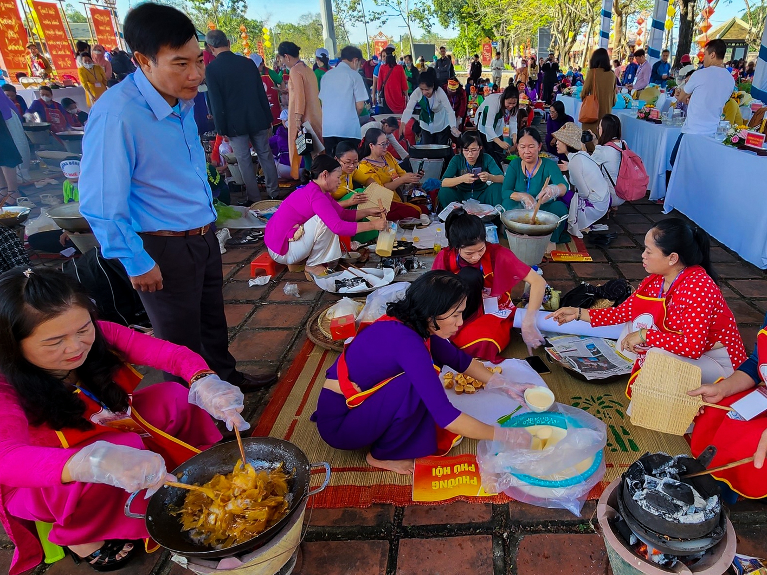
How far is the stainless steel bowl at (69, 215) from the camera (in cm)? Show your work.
Edge pixels: (47, 211), (91, 230)
True size ≈ 40.3 cm
Size in pixels = √((91 − 47)² + (230 − 211)²) = 48 px
Focal length ≈ 460 px
Distance from the camera = focal length × true size ÷ size in pixels = 460 × 40.3 ÷ 48 = 386.2 cm
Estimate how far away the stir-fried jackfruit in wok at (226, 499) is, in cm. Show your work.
Edge pixels: (182, 530), (287, 475)
True size ≈ 38.7 cm
Size in pixels = √((287 − 182)² + (530 − 475)²) = 119 px
Distance from the camera = focal length × true size ÷ size in pixels = 460 × 38.7 ÷ 119 = 149.6 cm
